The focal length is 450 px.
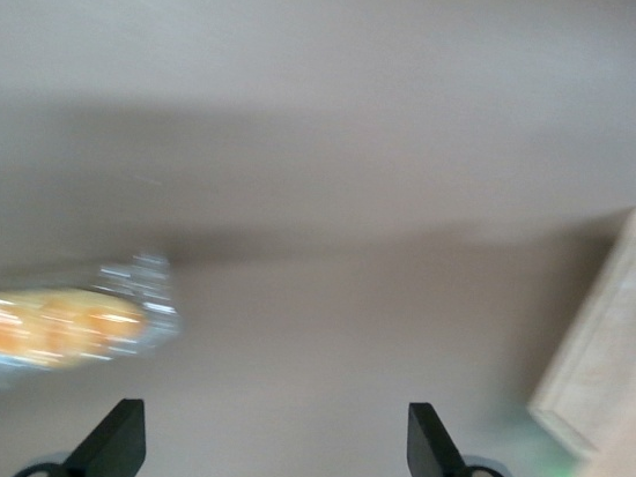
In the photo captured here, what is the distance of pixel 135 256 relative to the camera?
1.275 feet

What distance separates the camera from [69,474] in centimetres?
10.6

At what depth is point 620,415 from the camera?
0.59 metres

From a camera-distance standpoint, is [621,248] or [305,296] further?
[621,248]

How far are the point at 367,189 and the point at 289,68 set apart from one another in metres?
0.14

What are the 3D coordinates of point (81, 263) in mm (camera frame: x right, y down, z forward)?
(-201, 22, 374)

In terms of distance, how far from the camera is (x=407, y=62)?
16.44 inches

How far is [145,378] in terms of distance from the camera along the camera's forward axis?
1.408 feet

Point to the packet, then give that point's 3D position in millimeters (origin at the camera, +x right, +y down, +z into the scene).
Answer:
(49, 326), at (-219, 71, 356)

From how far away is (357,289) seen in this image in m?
0.49

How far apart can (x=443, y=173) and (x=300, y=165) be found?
6.31 inches

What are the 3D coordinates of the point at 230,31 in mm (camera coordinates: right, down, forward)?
(-70, -165, 355)

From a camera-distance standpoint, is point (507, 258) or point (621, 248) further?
point (621, 248)

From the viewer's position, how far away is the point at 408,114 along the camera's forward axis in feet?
1.43

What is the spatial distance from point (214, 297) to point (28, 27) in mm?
259

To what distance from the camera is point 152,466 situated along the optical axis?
1.529ft

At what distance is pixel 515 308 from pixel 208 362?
0.40 metres
